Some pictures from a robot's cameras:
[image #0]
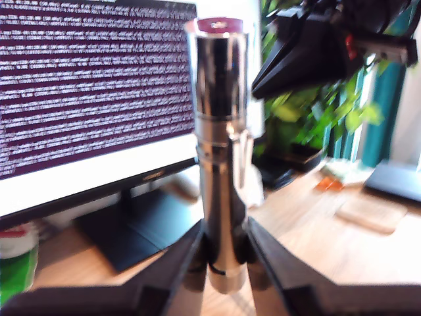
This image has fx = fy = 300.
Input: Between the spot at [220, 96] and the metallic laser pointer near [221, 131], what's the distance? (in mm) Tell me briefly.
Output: Somewhere around 11 mm.
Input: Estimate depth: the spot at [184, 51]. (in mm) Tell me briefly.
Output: 462 mm or so.
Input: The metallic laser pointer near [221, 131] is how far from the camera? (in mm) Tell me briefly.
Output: Its depth is about 84 mm.
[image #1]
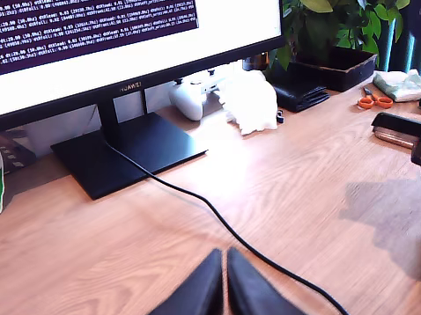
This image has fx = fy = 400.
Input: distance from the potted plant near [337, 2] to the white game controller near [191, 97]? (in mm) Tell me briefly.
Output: That's roughly 288 mm.
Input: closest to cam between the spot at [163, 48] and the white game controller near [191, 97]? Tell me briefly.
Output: The spot at [163, 48], I think.
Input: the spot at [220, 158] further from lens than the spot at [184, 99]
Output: no
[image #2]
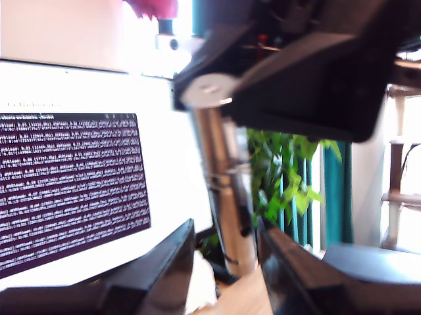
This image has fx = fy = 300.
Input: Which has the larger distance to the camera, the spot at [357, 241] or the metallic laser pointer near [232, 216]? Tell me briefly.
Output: It would be the spot at [357, 241].
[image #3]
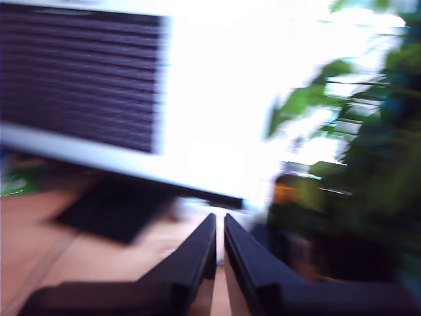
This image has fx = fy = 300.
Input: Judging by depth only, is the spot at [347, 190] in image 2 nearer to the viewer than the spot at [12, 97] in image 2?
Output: no
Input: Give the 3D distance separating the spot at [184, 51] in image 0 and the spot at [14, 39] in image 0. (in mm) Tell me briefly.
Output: That's roughly 225 mm.
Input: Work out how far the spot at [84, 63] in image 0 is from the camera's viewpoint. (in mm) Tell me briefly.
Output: Looks like 367 mm.
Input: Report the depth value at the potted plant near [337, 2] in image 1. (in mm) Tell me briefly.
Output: Maybe 673 mm.
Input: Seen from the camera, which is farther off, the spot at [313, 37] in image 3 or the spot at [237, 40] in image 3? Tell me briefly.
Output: That's the spot at [313, 37] in image 3.
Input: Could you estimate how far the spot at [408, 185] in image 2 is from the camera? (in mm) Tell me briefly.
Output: Depth: 2102 mm.
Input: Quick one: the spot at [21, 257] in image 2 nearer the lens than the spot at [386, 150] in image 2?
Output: yes
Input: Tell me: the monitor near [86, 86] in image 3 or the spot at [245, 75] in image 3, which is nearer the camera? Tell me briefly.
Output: The spot at [245, 75] in image 3 is nearer.
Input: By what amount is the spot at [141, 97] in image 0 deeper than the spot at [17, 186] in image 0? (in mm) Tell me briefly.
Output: Around 80 mm deeper.
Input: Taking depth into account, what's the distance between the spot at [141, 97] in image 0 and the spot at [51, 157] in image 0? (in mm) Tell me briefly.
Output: I get 142 mm.
